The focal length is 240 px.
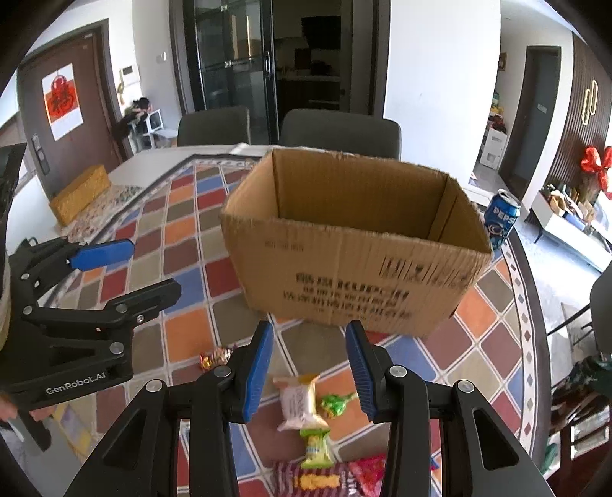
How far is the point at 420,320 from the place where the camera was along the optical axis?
22.3 cm

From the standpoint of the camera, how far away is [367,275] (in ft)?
0.613

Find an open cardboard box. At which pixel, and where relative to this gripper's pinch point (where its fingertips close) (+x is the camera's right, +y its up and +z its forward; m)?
(355, 244), offset (0.032, 0.050, 0.037)

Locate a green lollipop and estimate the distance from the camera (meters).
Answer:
[336, 403], 0.196 meters

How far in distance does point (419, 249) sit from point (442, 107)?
128.8 cm

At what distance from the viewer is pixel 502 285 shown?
0.302 m

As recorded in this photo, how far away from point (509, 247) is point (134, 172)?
3.769 ft

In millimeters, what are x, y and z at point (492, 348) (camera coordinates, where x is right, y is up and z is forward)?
(251, -117, 235)

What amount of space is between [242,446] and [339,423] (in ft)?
0.342

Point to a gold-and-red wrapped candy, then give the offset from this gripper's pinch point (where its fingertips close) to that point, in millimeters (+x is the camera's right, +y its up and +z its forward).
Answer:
[216, 355], offset (-104, -66, 104)

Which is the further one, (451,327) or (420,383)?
(451,327)

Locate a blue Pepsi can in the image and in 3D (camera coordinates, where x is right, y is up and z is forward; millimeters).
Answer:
[501, 221], at (334, 72, 305)

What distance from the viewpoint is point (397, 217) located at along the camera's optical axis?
30.0 cm

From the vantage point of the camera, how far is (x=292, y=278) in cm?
21.4

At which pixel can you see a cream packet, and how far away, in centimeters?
(298, 399), 19.3 centimeters

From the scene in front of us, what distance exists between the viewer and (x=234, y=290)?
0.313 m

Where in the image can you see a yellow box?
(80, 193)

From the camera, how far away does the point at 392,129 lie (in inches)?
22.24

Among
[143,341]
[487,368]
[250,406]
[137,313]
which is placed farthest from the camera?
[143,341]

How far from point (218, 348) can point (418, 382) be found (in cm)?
23.2

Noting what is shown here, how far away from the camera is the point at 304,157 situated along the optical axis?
0.268m

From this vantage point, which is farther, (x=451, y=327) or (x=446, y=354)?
(x=451, y=327)

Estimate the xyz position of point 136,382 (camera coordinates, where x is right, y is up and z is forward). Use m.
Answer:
(-0.223, -0.154, 0.214)
